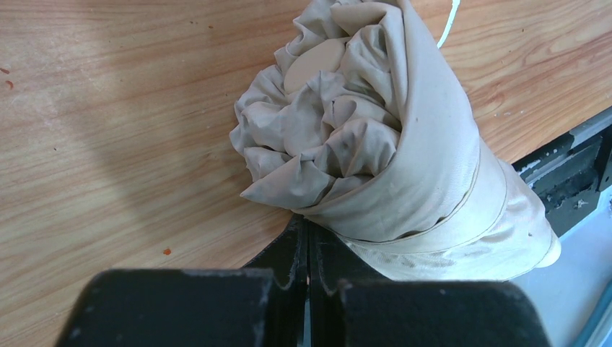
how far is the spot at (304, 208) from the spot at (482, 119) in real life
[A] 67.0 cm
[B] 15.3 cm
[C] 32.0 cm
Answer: [B]
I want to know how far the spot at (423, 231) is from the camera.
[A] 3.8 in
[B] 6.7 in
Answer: [A]
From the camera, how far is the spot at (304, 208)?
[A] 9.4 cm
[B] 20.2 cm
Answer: [A]
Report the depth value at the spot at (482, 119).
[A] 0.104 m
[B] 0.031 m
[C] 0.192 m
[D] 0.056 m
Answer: [C]
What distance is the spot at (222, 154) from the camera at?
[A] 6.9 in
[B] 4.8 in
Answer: [B]
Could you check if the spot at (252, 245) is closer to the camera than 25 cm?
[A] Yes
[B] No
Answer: [A]
